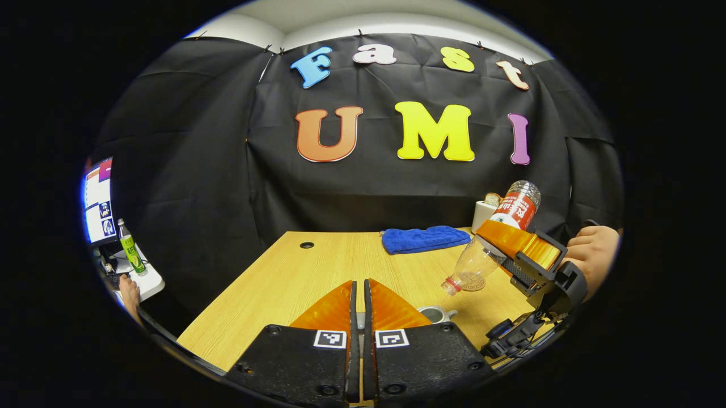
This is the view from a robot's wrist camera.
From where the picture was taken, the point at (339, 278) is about 42.5 cm away.
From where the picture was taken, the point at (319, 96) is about 69.4 cm away.
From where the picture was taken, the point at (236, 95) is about 56.1 cm away.
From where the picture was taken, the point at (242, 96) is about 59.9 cm away.
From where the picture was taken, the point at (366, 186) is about 71.4 cm away.
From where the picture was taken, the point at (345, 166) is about 71.5 cm away.
